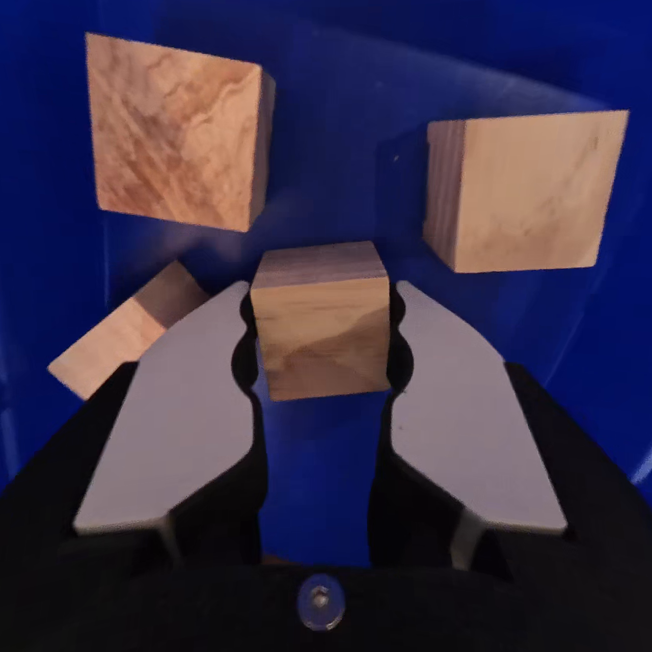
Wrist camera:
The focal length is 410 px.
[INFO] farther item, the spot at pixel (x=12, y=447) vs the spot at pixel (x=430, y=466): the spot at pixel (x=12, y=447)
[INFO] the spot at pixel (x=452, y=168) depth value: 11.0 cm
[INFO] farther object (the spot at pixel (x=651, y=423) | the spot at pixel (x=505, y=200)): the spot at pixel (x=651, y=423)
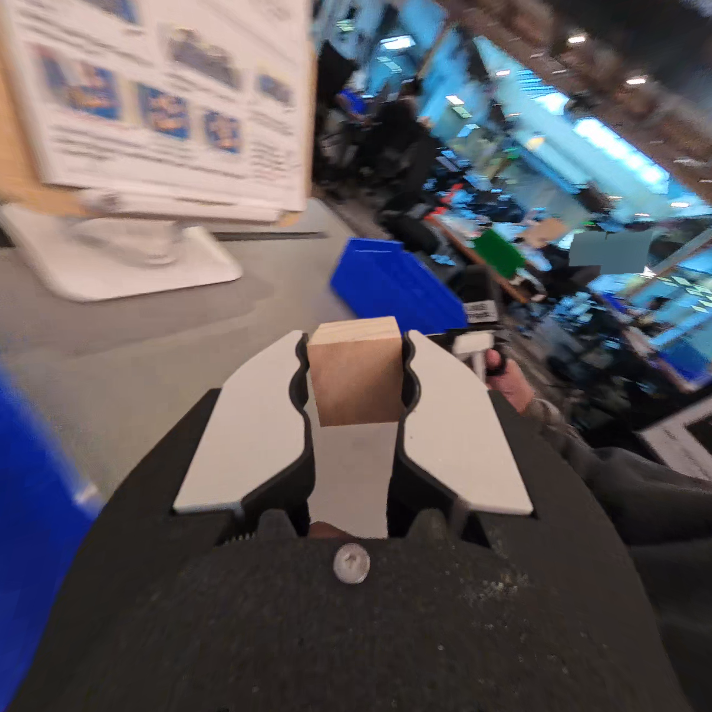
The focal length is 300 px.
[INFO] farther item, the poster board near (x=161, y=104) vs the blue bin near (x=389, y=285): the blue bin
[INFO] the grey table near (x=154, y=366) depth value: 31.4 cm
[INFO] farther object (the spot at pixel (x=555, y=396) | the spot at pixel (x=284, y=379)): the spot at pixel (x=555, y=396)
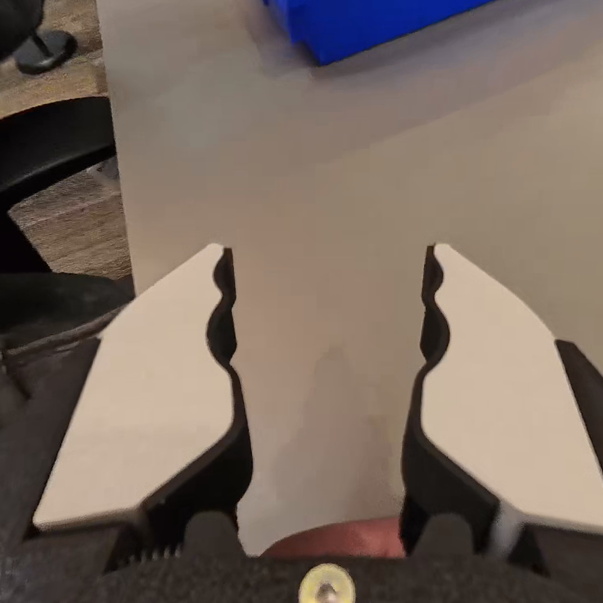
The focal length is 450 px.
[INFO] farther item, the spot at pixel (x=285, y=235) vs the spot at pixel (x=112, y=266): the spot at pixel (x=112, y=266)
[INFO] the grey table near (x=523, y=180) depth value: 24.7 cm
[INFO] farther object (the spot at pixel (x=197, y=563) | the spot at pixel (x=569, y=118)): the spot at pixel (x=569, y=118)
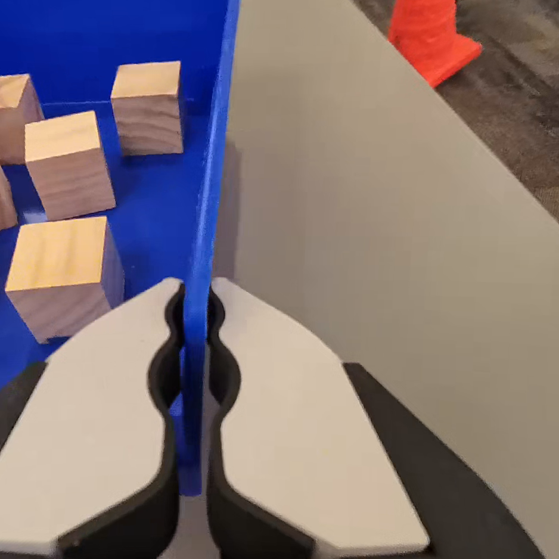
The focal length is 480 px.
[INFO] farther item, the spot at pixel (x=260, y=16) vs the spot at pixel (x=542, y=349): the spot at pixel (x=260, y=16)
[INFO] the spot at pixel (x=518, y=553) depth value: 6.6 cm
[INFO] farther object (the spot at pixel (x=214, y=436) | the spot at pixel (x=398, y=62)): the spot at pixel (x=398, y=62)
